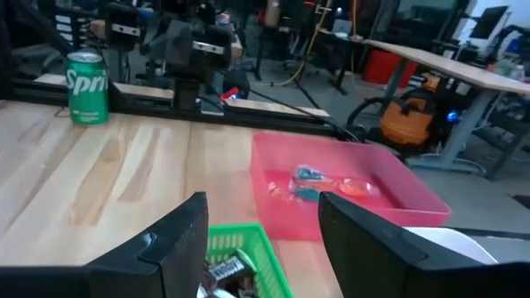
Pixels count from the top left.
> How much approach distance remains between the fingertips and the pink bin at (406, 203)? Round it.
31 cm.
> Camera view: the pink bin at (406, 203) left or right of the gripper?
Right.
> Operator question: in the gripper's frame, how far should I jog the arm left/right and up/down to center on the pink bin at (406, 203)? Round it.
Right: 25 cm; down: 17 cm.
